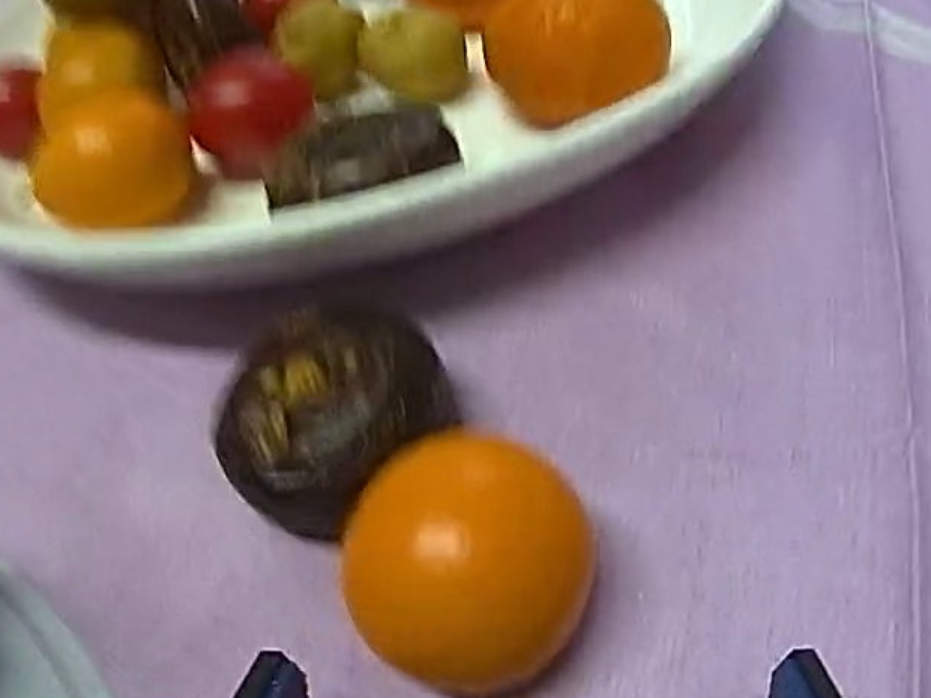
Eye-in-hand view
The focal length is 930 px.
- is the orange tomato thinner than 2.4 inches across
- yep
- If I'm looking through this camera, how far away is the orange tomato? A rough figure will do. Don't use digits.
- five inches
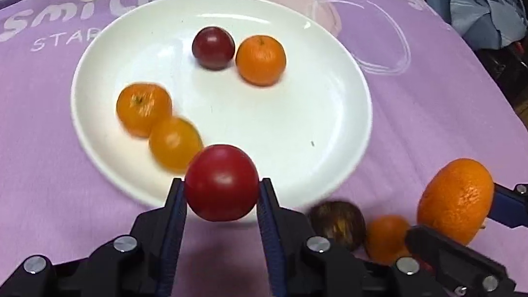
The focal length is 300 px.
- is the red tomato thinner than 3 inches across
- yep
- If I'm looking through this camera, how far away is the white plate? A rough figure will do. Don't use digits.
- nine inches
